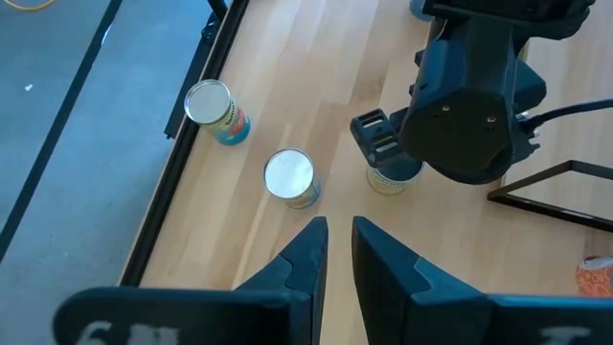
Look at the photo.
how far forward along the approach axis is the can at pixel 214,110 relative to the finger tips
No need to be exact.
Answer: approx. 351 mm
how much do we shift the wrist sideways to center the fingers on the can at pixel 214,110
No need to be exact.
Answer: left: 148 mm
